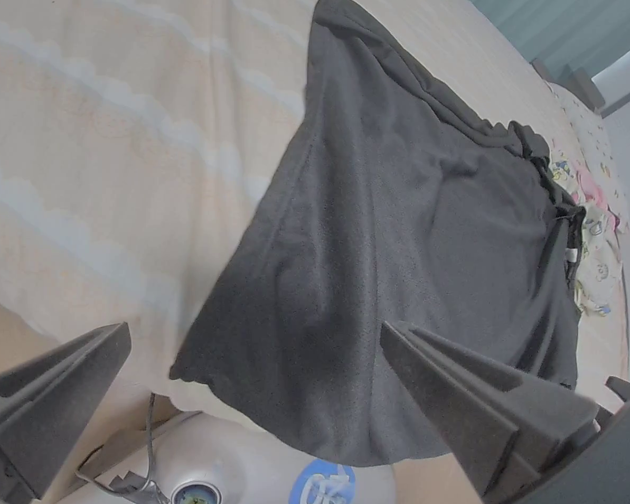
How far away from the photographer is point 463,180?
23.9 centimetres

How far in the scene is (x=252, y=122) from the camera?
145mm

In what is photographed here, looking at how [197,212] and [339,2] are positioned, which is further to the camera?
[339,2]

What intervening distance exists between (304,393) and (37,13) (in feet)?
0.933

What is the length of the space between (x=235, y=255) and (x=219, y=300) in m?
0.021

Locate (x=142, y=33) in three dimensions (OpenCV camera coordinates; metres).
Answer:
(-0.106, -0.138, 0.116)

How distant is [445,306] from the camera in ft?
0.604

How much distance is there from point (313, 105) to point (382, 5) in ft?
0.961

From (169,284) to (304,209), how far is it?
0.075m

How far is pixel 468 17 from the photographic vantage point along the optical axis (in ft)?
1.945

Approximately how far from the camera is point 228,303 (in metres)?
0.118

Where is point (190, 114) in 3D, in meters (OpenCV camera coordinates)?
(-0.066, -0.074, 0.126)

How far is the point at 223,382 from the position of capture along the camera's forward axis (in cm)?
11.2

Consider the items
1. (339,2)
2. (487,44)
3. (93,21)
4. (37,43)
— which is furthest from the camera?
(487,44)

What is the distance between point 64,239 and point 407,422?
0.204 m

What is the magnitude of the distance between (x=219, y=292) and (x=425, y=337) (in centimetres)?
8.2

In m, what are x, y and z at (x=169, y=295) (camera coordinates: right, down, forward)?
(-0.062, 0.021, 0.109)

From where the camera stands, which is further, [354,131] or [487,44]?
[487,44]

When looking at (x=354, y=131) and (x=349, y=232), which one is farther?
(x=354, y=131)

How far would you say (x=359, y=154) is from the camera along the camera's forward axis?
0.551 ft

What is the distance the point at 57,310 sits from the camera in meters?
0.088

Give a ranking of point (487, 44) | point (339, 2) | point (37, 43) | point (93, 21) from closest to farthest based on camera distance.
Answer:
point (37, 43)
point (93, 21)
point (339, 2)
point (487, 44)

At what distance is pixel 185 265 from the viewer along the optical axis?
0.114 meters
